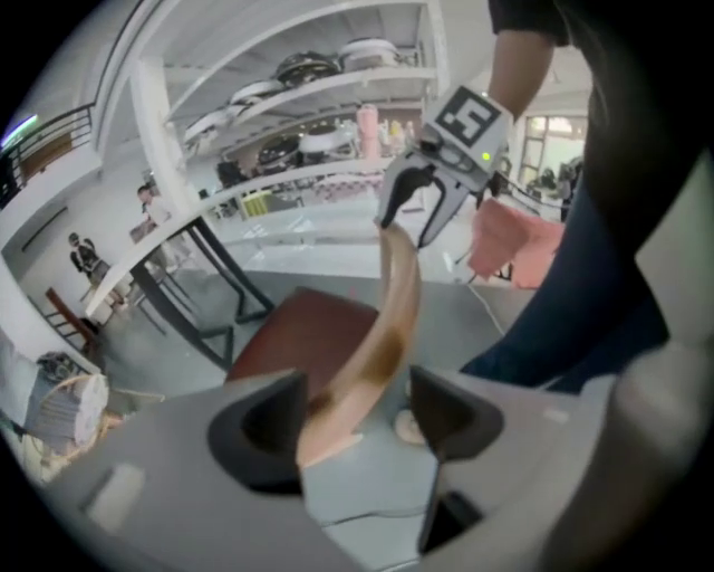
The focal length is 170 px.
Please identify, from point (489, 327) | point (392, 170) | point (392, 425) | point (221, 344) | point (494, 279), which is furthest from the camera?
point (494, 279)

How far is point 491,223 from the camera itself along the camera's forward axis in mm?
810

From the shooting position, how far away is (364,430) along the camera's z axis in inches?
21.26

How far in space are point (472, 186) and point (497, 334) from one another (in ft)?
3.08

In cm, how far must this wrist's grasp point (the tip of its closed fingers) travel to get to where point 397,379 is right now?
70.4

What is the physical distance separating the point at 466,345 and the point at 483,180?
84.1 centimetres

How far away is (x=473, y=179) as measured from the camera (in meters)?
0.15

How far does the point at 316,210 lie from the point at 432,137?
4.464 feet

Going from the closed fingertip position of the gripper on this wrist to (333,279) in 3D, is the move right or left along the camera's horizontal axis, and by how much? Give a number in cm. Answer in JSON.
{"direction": "left", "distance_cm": 19.1}

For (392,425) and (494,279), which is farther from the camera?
(494,279)

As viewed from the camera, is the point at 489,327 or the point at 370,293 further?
the point at 370,293

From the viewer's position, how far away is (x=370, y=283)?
1.15m

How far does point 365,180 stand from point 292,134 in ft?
3.11

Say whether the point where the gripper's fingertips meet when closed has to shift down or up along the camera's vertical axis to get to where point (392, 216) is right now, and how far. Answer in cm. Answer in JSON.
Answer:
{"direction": "up", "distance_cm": 15.2}

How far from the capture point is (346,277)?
1221 mm

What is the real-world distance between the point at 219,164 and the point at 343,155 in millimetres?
1398

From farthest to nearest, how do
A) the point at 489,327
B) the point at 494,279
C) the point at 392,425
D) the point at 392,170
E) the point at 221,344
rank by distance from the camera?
the point at 494,279 > the point at 221,344 > the point at 489,327 > the point at 392,425 > the point at 392,170

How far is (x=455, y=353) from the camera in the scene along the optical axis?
0.73 meters

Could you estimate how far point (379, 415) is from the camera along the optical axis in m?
0.58

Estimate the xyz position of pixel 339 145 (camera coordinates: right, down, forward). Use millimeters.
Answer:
(-105, -812, 800)

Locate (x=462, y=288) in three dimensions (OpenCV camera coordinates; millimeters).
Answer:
(688, 15, 1004)

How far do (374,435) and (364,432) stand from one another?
0.04 metres

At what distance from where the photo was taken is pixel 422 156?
0.572 ft

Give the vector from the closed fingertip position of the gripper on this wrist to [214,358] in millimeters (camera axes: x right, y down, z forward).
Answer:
(-723, 305, 542)

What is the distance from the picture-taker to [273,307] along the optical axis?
0.97 m

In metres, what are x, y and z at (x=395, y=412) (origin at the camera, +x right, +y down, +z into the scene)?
(0.153, 0.516, 0.584)

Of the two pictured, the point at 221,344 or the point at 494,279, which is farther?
the point at 494,279
